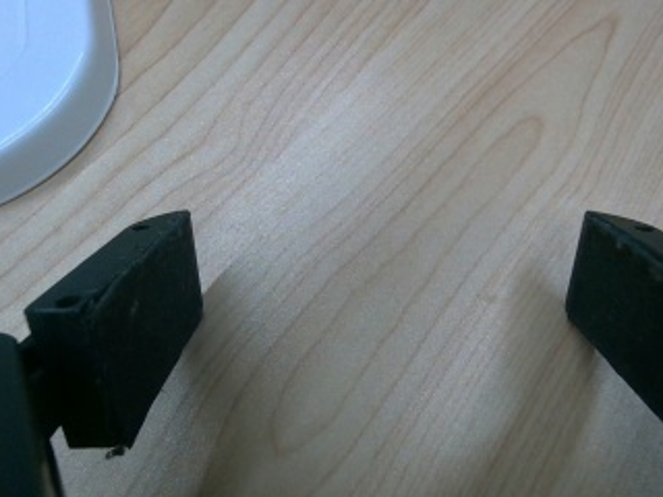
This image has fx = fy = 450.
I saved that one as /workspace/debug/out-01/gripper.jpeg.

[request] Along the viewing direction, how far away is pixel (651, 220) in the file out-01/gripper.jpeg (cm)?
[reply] 10.5 centimetres
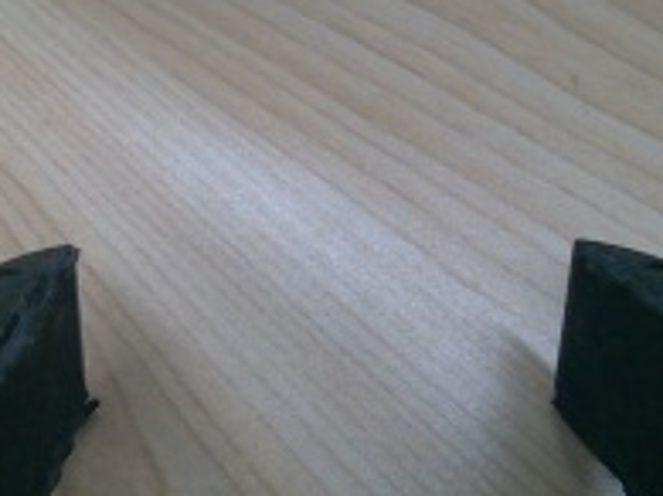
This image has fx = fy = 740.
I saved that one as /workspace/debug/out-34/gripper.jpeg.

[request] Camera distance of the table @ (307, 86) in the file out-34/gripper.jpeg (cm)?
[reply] 13.4 centimetres
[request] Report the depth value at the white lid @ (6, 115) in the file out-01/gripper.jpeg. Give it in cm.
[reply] 10.9 centimetres
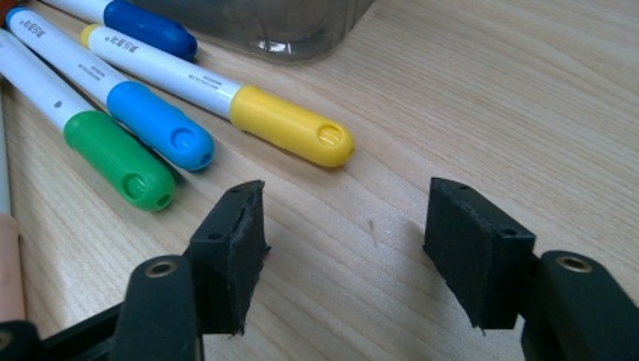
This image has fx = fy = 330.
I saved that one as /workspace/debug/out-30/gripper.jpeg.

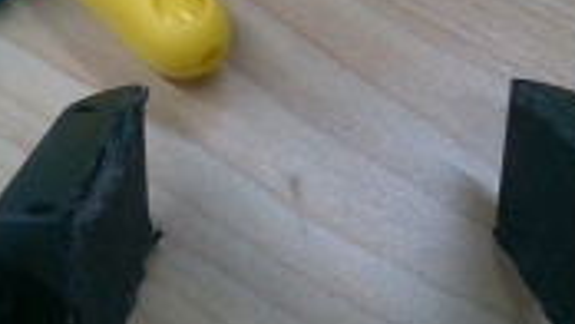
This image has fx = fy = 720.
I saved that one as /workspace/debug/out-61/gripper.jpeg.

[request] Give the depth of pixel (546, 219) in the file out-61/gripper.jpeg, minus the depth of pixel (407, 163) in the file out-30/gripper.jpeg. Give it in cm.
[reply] -4.3 centimetres
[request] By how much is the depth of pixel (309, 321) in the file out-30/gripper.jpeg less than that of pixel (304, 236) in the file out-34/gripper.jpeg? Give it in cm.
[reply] 2.2 centimetres
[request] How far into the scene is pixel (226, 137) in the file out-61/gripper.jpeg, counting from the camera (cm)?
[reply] 11.7 centimetres
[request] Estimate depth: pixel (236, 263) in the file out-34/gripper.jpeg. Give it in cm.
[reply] 11.5 centimetres
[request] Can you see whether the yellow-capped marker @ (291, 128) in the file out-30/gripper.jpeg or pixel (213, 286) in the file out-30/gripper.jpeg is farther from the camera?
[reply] the yellow-capped marker @ (291, 128) in the file out-30/gripper.jpeg
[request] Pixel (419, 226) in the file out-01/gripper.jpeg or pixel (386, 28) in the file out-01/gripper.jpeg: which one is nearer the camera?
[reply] pixel (419, 226) in the file out-01/gripper.jpeg
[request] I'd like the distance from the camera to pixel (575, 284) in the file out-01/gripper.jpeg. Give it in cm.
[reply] 8.9 centimetres
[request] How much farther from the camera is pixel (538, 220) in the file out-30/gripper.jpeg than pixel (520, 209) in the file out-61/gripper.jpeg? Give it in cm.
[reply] 2.4 centimetres
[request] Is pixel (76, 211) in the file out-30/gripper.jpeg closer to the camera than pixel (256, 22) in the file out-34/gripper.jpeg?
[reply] yes
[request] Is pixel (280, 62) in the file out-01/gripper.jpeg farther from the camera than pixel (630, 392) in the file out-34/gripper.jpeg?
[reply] yes
